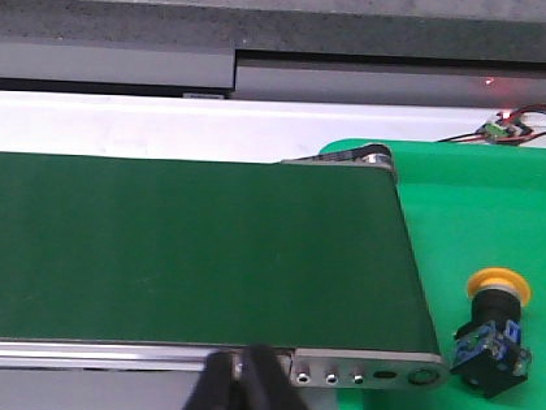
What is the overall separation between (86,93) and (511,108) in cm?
40.7

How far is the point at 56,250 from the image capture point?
0.359 m

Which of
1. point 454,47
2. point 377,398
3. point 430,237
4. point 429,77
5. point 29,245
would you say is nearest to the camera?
point 29,245

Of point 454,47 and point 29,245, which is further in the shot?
point 454,47

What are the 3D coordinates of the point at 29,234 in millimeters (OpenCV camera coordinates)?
(-142, 17, 366)

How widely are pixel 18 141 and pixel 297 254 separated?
0.292 metres

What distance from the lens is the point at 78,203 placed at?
38.8cm

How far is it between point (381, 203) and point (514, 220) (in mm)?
157

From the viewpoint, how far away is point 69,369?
0.331m

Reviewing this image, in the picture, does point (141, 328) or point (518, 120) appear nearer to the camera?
point (141, 328)

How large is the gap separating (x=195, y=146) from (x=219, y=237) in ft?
0.614

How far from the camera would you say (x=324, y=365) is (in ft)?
1.070

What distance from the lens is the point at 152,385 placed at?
1.249ft

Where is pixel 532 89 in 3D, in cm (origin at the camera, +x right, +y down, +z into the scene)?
(24.2, -10.8, 62.5)

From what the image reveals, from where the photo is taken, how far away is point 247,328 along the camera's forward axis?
13.04 inches

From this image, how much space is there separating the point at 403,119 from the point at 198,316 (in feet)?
1.122

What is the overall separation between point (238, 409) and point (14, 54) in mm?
552

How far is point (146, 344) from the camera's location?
32.1cm

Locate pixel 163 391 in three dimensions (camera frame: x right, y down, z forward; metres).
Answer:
(-0.066, 0.112, 0.379)

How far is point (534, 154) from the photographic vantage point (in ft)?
1.736

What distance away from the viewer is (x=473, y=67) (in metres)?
0.611

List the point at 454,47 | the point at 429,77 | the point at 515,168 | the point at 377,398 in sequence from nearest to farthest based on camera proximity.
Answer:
the point at 377,398, the point at 515,168, the point at 454,47, the point at 429,77

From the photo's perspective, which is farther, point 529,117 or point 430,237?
point 529,117
